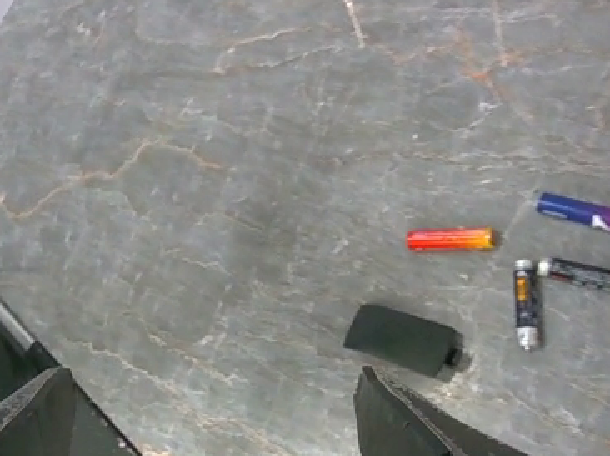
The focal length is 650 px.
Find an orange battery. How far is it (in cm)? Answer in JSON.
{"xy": [464, 238], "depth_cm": 32.6}
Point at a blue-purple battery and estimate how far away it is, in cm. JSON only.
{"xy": [555, 205], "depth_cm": 30.6}
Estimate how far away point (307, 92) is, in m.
0.413
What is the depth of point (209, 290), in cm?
41.9
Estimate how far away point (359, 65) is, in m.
0.396
